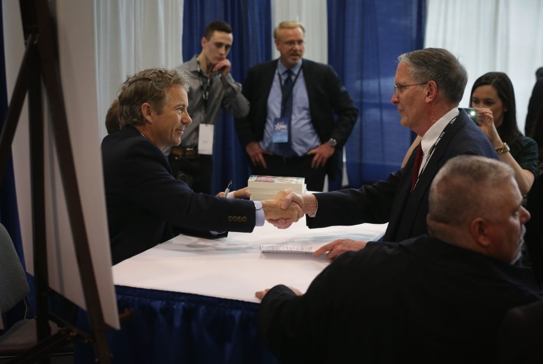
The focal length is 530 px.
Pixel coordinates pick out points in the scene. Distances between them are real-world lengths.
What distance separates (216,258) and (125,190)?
17.5 inches

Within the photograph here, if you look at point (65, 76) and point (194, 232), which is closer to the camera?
point (65, 76)

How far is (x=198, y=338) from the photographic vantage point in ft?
5.54

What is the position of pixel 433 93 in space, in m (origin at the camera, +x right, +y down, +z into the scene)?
(0.66, -0.37, 2.18)

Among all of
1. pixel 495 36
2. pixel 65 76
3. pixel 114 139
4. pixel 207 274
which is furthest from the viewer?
pixel 495 36

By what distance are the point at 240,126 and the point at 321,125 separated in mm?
718

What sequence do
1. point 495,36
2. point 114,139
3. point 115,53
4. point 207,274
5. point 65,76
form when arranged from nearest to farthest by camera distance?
1. point 65,76
2. point 207,274
3. point 114,139
4. point 115,53
5. point 495,36

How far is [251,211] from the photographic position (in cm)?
218

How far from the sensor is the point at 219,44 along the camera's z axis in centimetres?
436

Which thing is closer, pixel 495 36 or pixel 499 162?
pixel 499 162

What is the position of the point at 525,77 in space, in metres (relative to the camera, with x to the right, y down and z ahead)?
(2.57, -1.06, 5.36)

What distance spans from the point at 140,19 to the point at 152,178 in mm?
3141

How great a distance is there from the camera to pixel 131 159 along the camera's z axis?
2068mm

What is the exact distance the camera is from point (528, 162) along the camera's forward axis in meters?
3.14

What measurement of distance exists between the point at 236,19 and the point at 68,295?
14.3 ft

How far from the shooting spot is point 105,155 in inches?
83.0

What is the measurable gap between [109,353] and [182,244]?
3.12ft

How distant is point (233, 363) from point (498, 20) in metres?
4.81

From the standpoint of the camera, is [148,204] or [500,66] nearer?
[148,204]

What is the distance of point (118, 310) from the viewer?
169 cm

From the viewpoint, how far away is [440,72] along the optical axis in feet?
7.15

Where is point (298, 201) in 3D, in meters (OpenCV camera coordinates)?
(0.12, 0.09, 2.40)

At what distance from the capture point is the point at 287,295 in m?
1.53
